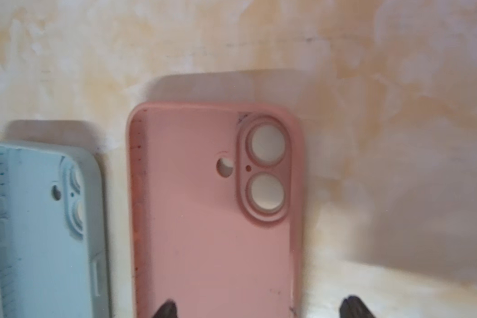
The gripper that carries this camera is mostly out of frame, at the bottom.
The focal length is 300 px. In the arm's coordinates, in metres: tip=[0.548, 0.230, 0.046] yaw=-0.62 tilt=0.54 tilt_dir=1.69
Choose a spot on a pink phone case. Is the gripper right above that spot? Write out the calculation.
Pink phone case: at (216, 251)
Where the gripper would land: (282, 272)
Error right in the image ~ -0.030 m
Error up in the image ~ 0.003 m
Image right, in the arm's axes = (cos(yaw), sin(yaw)) = (cos(-0.62), sin(-0.62)) = (0.814, -0.581)
Image up, in the arm's axes = (-sin(yaw), cos(yaw)) = (0.581, 0.814)
Move = error right * image right + error up * image up = -0.030 * (0.814, -0.581) + 0.003 * (0.581, 0.814) = (-0.023, 0.020) m
Target = tip + move = (0.548, 0.230) + (-0.023, 0.020) = (0.525, 0.250) m
Length of the move = sqrt((-0.023)**2 + 0.020**2) = 0.030 m
Lined up (within 0.02 m)? 0.030 >= 0.02, so no
